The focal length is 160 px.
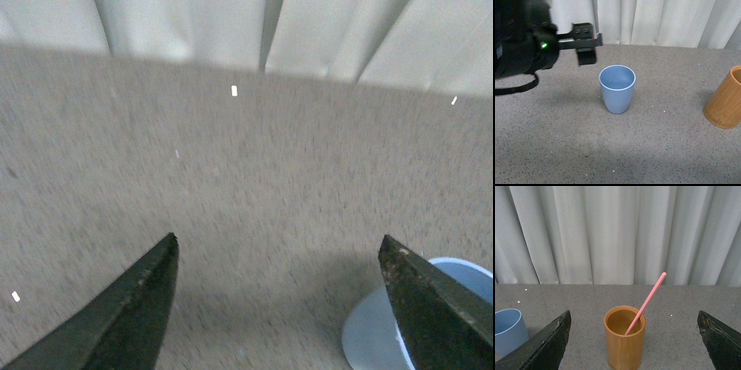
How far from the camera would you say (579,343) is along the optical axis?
1.294 feet

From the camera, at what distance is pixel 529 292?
58.6cm

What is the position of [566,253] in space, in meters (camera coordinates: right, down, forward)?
(-0.186, -0.089, 0.556)

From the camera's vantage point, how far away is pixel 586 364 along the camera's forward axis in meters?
0.346

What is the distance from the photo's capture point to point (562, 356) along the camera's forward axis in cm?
8.8

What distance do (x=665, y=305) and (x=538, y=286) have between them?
1.630 ft

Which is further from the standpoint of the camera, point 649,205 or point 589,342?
point 649,205

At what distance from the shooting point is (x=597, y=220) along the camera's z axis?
0.531 m

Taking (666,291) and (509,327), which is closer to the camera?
(509,327)

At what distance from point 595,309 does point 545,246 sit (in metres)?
0.290

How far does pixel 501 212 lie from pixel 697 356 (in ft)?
2.308

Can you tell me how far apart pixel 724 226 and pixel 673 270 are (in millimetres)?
234

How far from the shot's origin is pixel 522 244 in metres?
0.551

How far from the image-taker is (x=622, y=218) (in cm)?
50.0

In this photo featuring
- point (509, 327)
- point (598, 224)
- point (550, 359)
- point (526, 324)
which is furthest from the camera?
point (598, 224)

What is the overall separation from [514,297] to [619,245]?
1.411 ft

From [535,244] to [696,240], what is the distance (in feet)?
1.868

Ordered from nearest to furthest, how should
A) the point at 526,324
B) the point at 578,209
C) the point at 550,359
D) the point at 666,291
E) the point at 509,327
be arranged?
the point at 550,359
the point at 509,327
the point at 526,324
the point at 578,209
the point at 666,291

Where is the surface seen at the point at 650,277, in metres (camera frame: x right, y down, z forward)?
(0.135, -0.002, 0.636)

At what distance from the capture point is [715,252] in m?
0.584

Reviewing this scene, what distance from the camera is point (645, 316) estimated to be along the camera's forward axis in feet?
1.562

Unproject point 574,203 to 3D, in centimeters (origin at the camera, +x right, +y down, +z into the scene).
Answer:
(-13.2, -23.1, 47.7)
